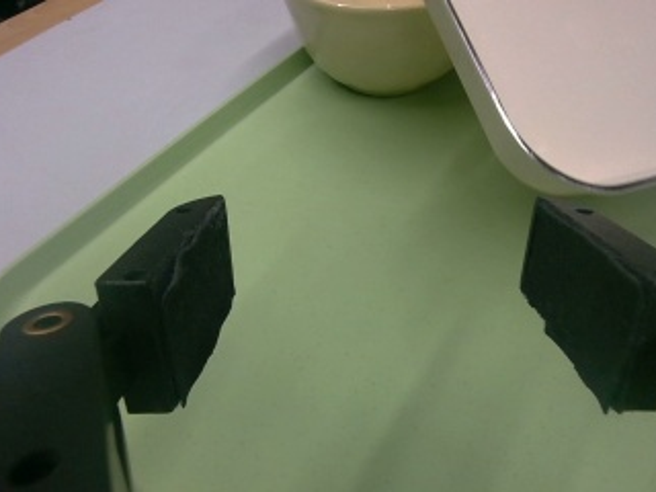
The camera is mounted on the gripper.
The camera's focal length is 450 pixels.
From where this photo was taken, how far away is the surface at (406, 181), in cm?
22.6 centimetres
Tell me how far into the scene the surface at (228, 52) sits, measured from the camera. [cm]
31.5 centimetres
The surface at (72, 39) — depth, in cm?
34.0 centimetres
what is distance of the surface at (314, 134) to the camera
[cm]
25.2 centimetres
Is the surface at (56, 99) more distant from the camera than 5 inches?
yes
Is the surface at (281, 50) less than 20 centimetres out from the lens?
no
